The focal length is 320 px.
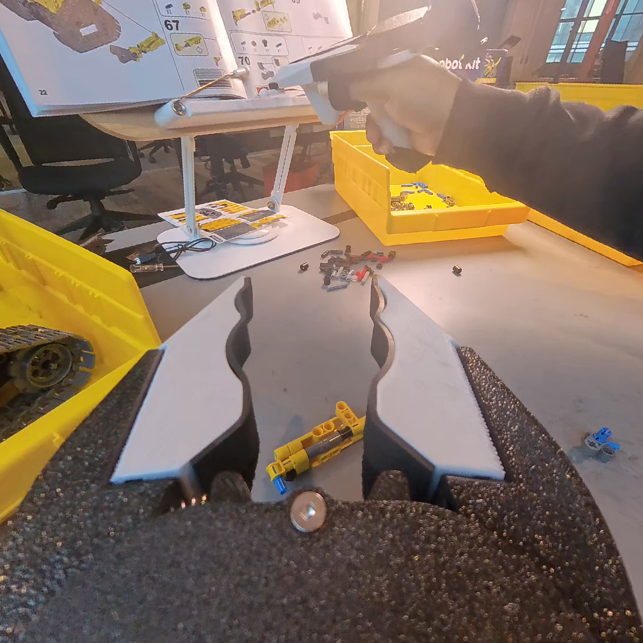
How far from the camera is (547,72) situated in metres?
4.251

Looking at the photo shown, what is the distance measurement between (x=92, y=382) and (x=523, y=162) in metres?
0.401

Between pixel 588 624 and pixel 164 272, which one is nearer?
pixel 588 624

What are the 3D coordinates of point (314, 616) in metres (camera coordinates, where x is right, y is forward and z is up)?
(-0.001, 0.043, -0.039)

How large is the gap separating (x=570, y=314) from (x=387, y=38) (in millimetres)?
305

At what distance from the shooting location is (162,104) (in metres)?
0.267

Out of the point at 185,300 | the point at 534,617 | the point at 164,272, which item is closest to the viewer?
the point at 534,617

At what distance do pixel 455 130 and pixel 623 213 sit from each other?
0.157 meters

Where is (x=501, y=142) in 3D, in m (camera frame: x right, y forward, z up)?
(0.158, 0.275, 0.158)

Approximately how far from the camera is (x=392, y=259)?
0.404 metres

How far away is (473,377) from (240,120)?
34.1 cm

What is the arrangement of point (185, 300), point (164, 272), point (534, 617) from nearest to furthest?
point (534, 617)
point (185, 300)
point (164, 272)

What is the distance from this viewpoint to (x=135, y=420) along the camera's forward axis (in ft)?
0.235

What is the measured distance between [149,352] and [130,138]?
266 mm

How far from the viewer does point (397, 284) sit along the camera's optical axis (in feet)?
1.174

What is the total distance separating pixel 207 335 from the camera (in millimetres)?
97

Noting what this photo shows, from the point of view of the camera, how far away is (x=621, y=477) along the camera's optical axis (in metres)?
0.194

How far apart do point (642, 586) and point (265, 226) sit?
46.1cm

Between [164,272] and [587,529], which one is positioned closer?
[587,529]

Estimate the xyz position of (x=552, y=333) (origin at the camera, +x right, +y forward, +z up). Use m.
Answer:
(0.213, 0.295, -0.010)

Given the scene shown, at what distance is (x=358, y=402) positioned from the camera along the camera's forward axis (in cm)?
23.3

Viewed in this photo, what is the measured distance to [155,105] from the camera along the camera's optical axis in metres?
0.266
